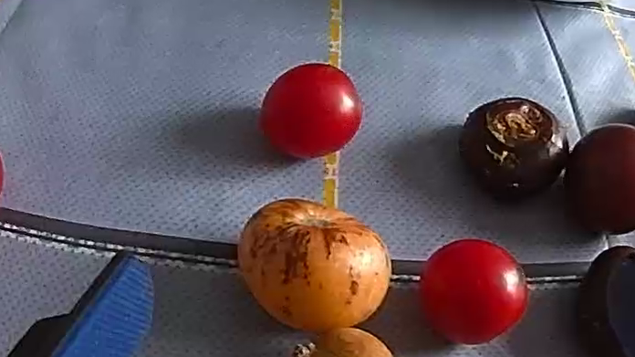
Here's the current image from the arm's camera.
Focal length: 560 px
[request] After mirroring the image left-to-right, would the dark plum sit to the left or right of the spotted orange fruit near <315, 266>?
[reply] left
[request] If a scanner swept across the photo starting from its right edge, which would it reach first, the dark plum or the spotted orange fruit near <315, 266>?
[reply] the dark plum
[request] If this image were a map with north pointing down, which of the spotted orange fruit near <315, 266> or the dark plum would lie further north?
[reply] the spotted orange fruit
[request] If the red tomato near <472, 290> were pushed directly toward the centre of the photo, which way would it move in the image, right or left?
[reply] left
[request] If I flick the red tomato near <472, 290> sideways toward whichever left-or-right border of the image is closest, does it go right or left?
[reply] right
